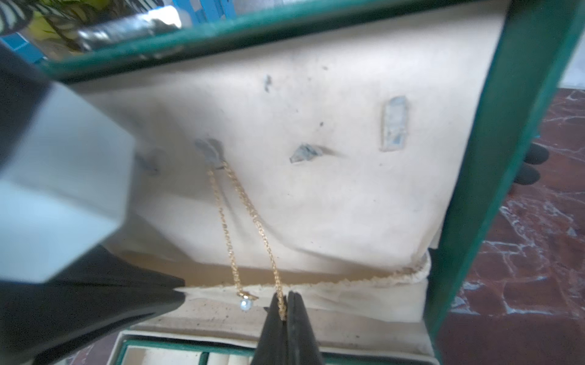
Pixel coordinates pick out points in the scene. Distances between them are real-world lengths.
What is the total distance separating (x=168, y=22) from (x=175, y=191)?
7.9cm

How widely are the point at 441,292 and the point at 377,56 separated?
12.0 cm

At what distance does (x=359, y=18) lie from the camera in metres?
0.067

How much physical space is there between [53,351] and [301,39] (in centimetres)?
16.7

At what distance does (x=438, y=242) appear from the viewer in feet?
0.365

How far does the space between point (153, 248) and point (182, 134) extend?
100 millimetres

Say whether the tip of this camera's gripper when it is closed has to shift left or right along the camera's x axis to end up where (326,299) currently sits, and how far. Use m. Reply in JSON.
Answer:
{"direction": "right", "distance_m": 0.026}

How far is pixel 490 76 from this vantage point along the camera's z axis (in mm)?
72

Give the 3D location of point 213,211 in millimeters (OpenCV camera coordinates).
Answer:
(-43, 15, 122)

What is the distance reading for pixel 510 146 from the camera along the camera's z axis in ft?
0.226

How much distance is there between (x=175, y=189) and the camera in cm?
11.7

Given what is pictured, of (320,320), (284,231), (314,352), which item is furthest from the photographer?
(320,320)

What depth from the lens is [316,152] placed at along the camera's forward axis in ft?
0.308

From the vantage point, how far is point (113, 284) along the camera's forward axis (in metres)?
0.102

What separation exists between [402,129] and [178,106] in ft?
0.311

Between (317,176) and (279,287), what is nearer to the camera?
(317,176)

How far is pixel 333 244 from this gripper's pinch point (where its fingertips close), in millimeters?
43

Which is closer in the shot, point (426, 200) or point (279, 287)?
point (426, 200)

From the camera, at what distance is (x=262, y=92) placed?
0.082m

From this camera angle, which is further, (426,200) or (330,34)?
(426,200)

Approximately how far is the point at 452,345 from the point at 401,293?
10.8 cm

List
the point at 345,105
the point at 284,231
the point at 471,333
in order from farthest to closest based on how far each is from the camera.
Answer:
1. the point at 471,333
2. the point at 284,231
3. the point at 345,105

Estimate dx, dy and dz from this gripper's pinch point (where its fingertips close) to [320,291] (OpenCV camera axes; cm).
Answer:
(2.2, 1.3, 3.6)

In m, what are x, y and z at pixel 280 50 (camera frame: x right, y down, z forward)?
(-0.002, -0.045, 0.074)

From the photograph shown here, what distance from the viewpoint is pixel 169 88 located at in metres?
0.085

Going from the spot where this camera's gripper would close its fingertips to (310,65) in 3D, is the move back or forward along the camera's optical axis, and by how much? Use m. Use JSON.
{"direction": "back", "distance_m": 0.019}

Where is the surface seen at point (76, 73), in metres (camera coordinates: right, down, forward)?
(-0.083, -0.041, 0.081)
